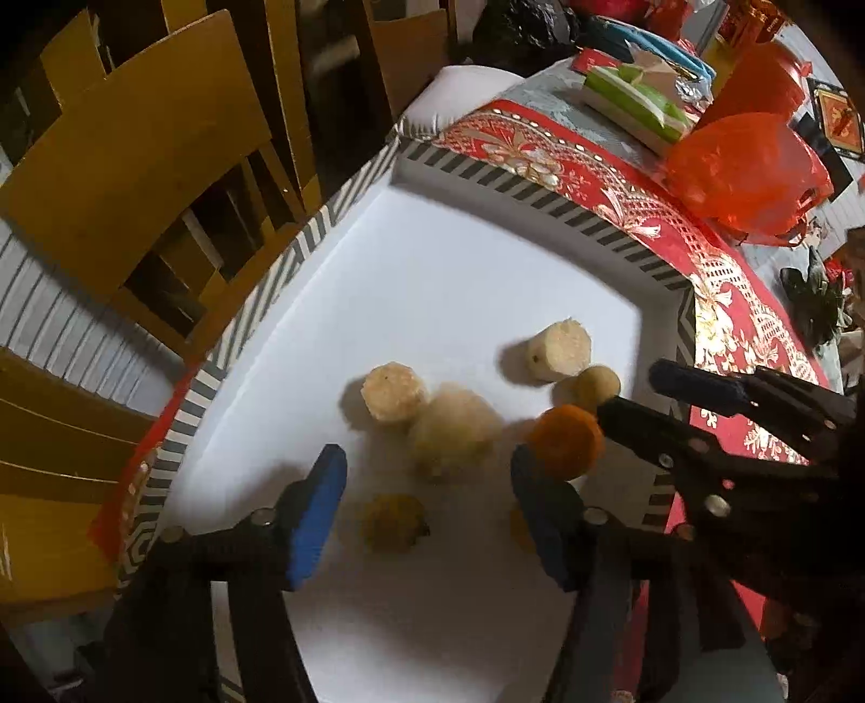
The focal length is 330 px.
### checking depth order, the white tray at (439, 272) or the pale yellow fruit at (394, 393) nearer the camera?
pale yellow fruit

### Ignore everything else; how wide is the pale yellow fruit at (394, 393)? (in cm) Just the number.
2.7

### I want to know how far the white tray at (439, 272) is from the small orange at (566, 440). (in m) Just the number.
0.115

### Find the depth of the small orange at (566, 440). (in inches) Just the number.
5.3

